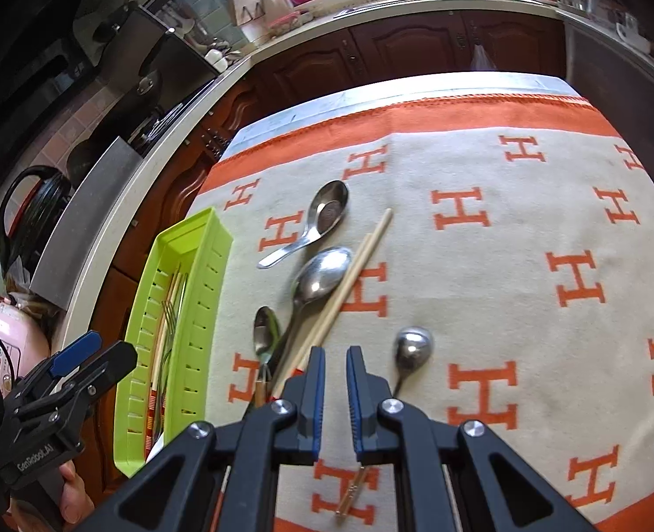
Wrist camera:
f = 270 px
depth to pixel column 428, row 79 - 344 millimeters
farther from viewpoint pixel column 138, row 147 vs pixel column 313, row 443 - pixel column 138, row 147
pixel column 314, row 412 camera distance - 74 millimeters
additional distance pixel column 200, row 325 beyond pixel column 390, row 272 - 30 millimeters
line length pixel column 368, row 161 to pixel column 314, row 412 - 260 millimeters
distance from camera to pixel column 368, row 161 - 274 millimeters
